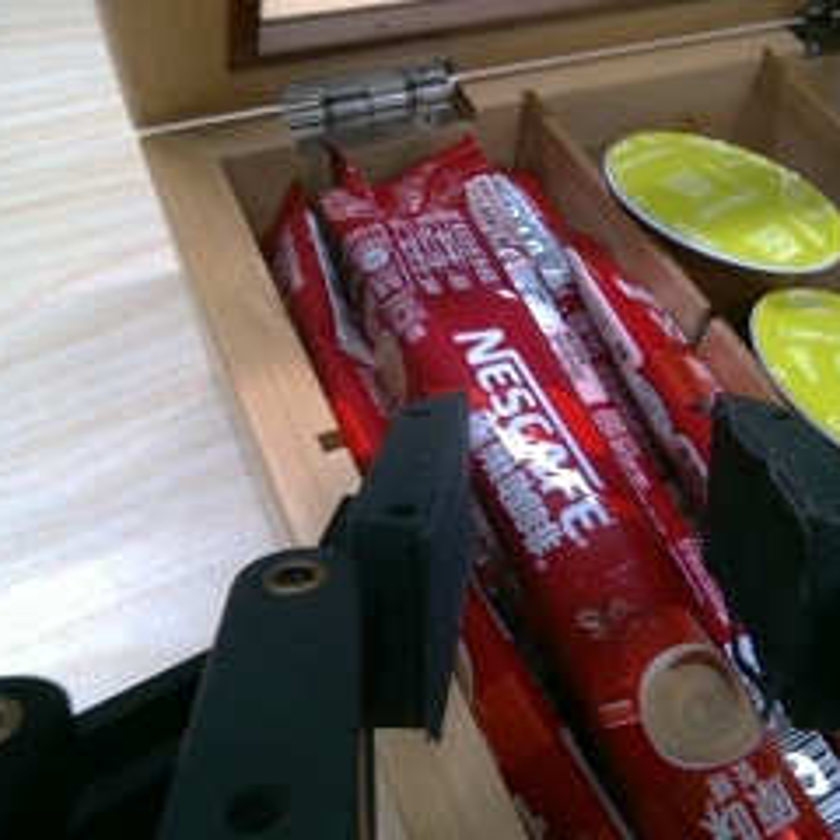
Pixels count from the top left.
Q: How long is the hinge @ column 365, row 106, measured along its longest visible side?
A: 3cm.
